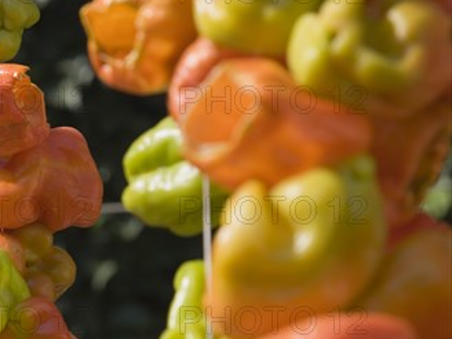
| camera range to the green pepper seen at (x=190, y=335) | 1.07 m |
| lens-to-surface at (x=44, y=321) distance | 1.21 m |
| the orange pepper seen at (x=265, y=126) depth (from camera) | 0.96 m |
